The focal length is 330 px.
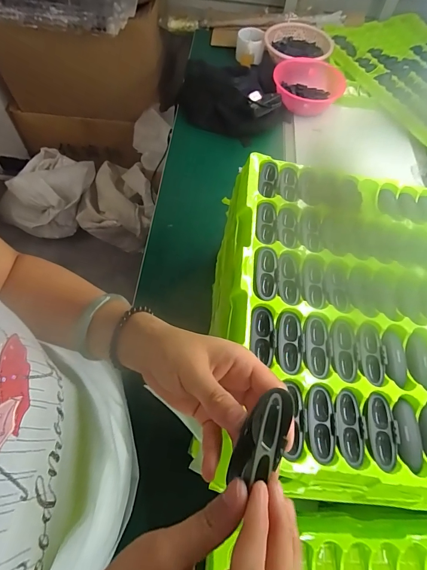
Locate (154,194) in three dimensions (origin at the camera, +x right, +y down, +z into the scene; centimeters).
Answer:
(-22.4, -35.8, 125.4)

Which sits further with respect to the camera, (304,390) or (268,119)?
(268,119)

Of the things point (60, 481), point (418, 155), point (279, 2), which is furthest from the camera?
point (279, 2)

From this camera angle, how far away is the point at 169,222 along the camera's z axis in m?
0.719

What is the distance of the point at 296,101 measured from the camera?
2.707 ft

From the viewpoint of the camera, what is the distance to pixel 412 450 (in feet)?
1.106

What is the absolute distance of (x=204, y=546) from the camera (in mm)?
185

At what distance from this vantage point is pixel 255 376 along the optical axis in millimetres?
255

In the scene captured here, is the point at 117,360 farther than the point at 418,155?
No

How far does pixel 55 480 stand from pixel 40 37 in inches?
55.35

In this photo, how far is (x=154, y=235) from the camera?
0.734m

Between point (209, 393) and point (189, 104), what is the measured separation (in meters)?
0.861

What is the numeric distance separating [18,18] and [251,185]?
3.499 feet

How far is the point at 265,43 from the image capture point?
2.981 feet

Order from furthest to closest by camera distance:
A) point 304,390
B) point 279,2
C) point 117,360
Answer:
point 279,2, point 304,390, point 117,360

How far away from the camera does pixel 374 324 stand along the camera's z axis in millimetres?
383

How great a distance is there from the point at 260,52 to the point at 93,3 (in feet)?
1.643

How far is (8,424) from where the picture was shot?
0.192 m

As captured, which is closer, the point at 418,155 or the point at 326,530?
the point at 326,530

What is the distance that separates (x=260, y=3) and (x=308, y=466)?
150.6 cm

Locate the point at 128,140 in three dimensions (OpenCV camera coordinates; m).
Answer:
(-0.361, -0.627, 1.375)

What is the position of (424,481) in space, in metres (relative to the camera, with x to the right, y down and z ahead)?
(0.195, 0.178, 0.323)

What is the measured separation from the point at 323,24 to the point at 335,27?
0.047m
